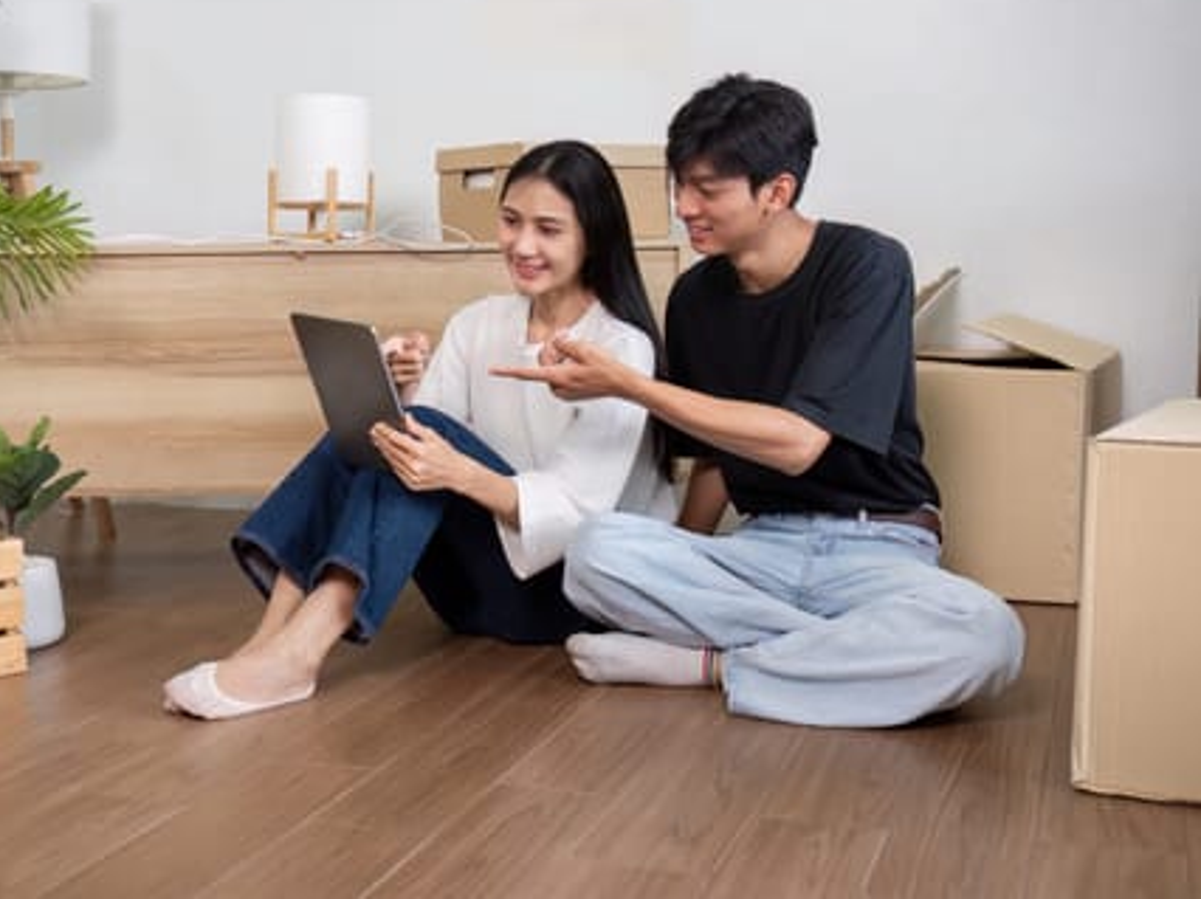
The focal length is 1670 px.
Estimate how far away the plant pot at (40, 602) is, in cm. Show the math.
Edge pixels: (41, 555), (44, 648)
Physical span ~ 14.3 cm
Span in the image = sqrt((44 - 41)**2 + (648 - 555)**2) = 93 px
Depth = focal length * physical span / span in the image = 1670 * 14.3 / 93 = 256.8 cm
